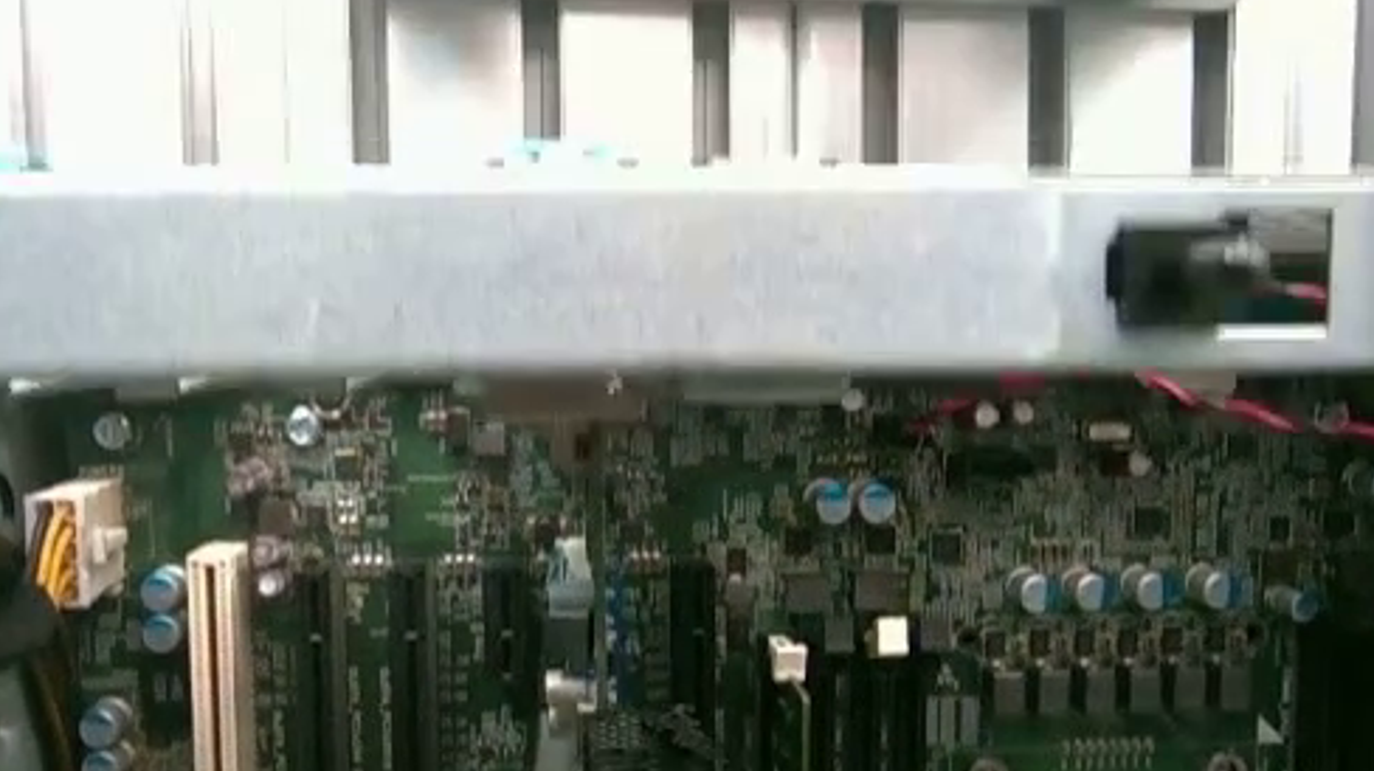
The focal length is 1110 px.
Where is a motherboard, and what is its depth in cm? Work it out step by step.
Position in the image: (992, 614)
Edges: (81, 633), (1291, 672)
Span in pixels = √((1291 − 81)² + (672 − 633)²) = 1211 px
True span ≈ 27.3 cm
Depth = focal length × true span / span in pixels = 1110 × 27.3 / 1211 = 25.0 cm
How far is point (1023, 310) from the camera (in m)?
0.093
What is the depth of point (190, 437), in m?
0.241
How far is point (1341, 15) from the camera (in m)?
0.263
